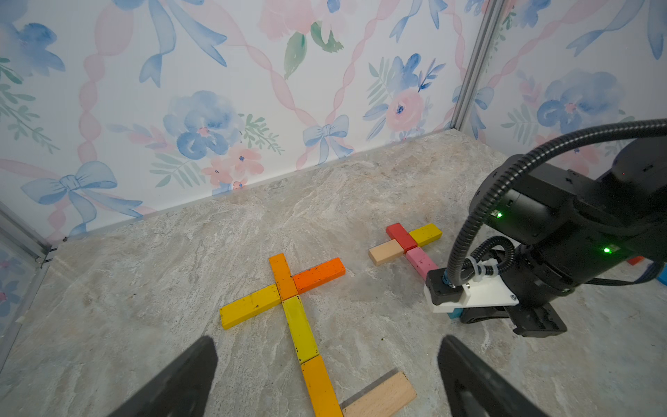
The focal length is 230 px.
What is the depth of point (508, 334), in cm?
34.1
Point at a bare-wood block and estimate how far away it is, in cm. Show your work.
Location: (386, 252)
Edge pixels: (370, 258), (400, 246)
Size in pixels = sqrt((400 - 370)^2 + (258 - 246)^2) = 32 px
Real size ≈ 6.3 cm
Depth = focal length * real size / size in pixels = 230 * 6.3 / 32 = 45.3 cm
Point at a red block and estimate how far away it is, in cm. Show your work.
Location: (400, 237)
Edge pixels: (390, 225), (411, 249)
Size in pixels = sqrt((411 - 390)^2 + (249 - 225)^2) = 32 px
Real size ≈ 6.0 cm
Depth = focal length * real size / size in pixels = 230 * 6.0 / 32 = 43.1 cm
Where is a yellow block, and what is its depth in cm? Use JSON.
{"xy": [428, 235], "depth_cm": 45.6}
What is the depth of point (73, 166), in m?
0.455
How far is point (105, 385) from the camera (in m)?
0.308
